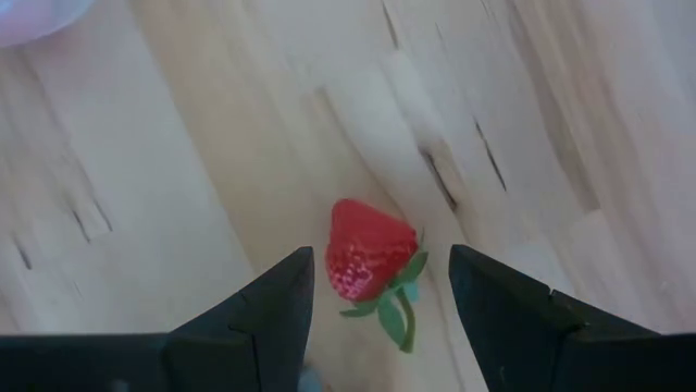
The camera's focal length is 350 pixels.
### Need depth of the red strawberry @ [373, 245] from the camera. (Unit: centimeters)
about 12 cm

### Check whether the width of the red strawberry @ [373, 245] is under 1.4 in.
yes

